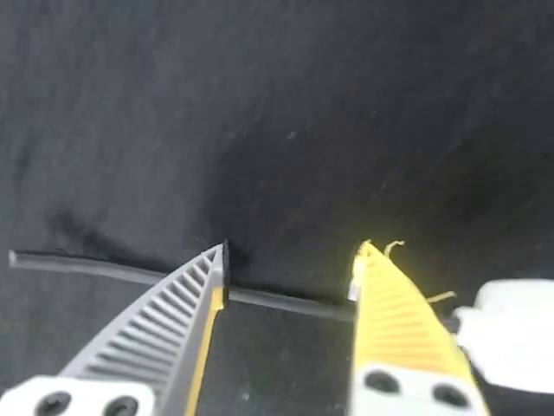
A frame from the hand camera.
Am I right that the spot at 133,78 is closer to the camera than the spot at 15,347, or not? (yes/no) Yes
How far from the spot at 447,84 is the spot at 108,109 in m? 0.093 metres
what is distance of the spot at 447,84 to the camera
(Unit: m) 0.106 metres
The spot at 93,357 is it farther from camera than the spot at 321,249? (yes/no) No
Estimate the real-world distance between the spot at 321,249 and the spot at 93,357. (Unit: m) 0.071 metres
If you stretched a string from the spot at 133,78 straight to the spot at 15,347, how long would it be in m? 0.107 metres
